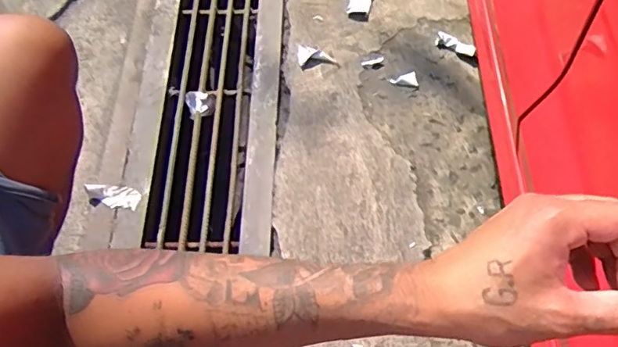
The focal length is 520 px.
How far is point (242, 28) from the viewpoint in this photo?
1.033 meters

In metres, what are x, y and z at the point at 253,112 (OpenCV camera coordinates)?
(-0.098, -0.108, 0.915)

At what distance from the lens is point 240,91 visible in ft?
3.143

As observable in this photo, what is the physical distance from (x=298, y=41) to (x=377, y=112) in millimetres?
209

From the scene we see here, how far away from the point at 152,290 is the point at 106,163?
62.5 cm

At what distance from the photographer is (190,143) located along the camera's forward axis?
3.017 feet

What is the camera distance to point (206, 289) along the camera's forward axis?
310 mm

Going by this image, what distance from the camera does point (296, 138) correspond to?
88.2 cm

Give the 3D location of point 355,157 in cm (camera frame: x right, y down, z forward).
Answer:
(7.7, -2.6, 85.8)

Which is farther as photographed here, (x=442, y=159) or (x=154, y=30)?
(x=154, y=30)

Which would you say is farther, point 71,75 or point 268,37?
point 268,37

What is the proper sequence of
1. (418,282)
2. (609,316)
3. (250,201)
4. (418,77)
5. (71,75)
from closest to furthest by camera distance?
(609,316) → (418,282) → (71,75) → (250,201) → (418,77)

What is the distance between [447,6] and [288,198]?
52.5 cm

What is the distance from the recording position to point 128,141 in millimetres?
892

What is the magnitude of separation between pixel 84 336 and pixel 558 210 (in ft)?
0.893

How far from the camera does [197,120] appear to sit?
0.942 m

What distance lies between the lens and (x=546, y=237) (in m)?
0.259

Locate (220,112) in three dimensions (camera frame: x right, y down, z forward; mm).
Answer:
(-160, -110, 948)

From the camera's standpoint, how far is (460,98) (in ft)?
3.043

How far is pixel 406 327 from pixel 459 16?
2.838 feet

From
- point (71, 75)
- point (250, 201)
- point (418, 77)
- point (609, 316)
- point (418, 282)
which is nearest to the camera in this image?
point (609, 316)

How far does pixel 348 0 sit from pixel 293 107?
0.264 m

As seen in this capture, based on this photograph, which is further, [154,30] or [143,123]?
[154,30]
